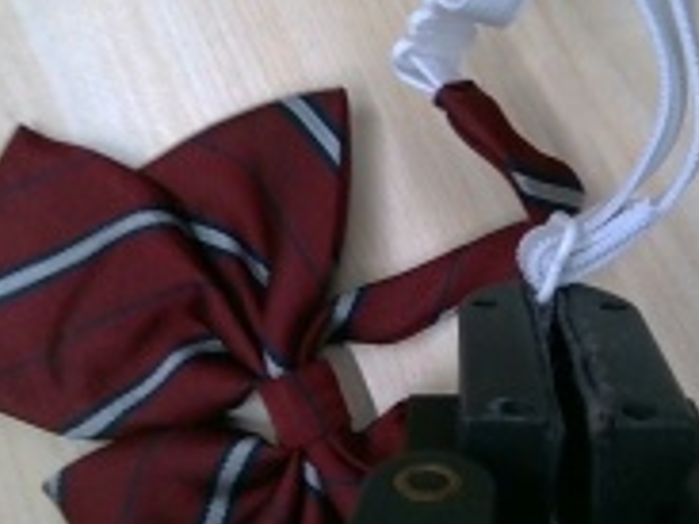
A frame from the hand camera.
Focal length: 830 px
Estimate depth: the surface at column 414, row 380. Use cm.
18.3 centimeters
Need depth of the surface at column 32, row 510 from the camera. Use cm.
20.3 centimeters
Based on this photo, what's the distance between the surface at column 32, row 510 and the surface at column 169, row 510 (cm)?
4.2 centimeters
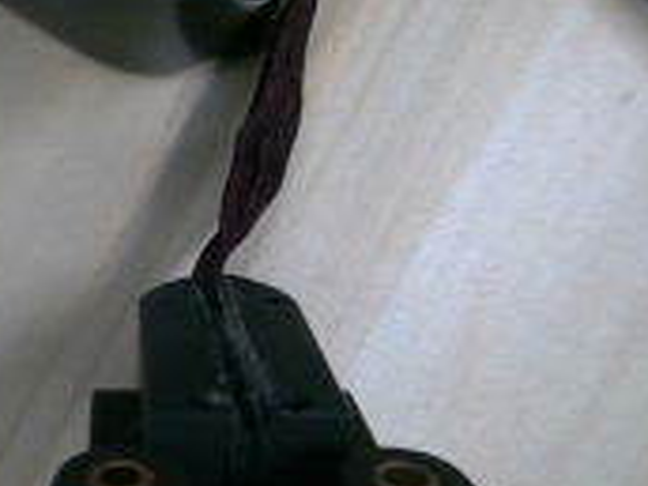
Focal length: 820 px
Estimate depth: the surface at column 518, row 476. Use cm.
13.3 centimeters
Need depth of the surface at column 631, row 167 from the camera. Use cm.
14.7 centimeters
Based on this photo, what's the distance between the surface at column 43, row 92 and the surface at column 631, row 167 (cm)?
9.5 centimeters
